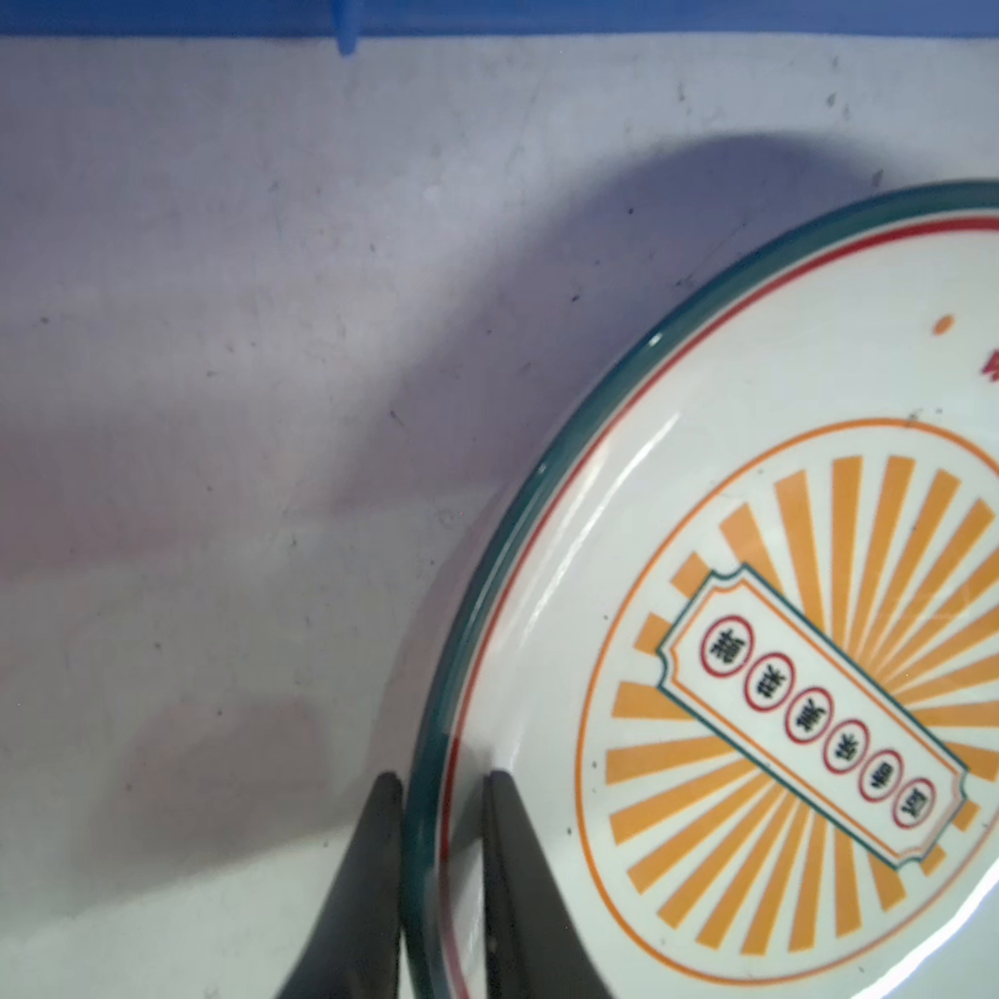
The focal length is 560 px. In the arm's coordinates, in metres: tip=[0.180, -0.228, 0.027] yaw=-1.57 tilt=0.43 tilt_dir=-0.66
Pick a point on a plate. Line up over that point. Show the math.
Plate: at (777, 668)
Spot straight below the gripper: (434, 814)
Gap right in the picture ≈ 0.073 m
Gap up in the picture ≈ 0.014 m
Picture right, in the arm's axes = (cos(yaw), sin(yaw)) = (cos(-1.57), sin(-1.57)) = (0.001, -1.000)
Picture up, in the arm's axes = (-sin(yaw), cos(yaw)) = (1.000, 0.001)
Move = gap right × picture right + gap up × picture up = 0.073 × (0.001, -1.000) + 0.014 × (1.000, 0.001) = (0.014, -0.073) m
Target = tip + move = (0.180, -0.228) + (0.014, -0.073) = (0.194, -0.301) m
Distance to move = √(0.014² + (-0.073)²) = 0.074 m
Lined up before moving (within 0.02 m)? 0.074 ≥ 0.02, so no
